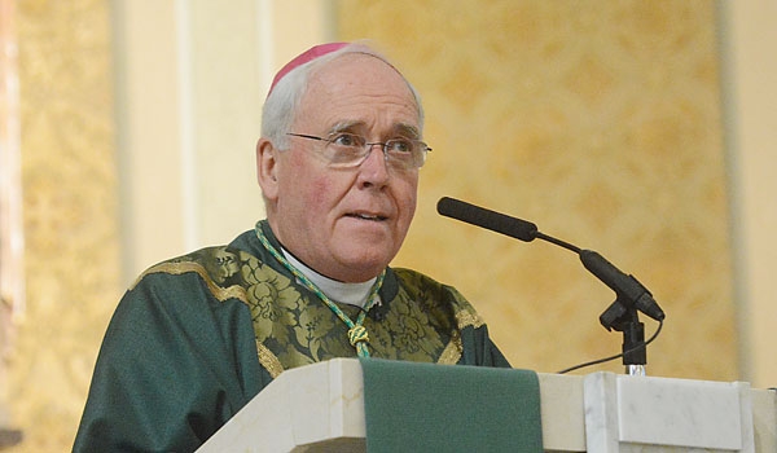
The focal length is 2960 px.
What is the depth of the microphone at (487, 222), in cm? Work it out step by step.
Opposite edges: (436, 203), (537, 235)
Actual span across the line of sight: about 23.4 cm
Span in pixels = sqrt((537 - 436)^2 + (235 - 203)^2) = 106 px
Depth = focal length * actual span / span in pixels = 2960 * 23.4 / 106 = 653.4 cm
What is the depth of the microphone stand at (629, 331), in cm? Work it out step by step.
Opposite edges: (609, 305), (645, 374)
Actual span across the line of sight: about 15.6 cm
Span in pixels = sqrt((645 - 609)^2 + (374 - 305)^2) = 78 px
Depth = focal length * actual span / span in pixels = 2960 * 15.6 / 78 = 592.0 cm
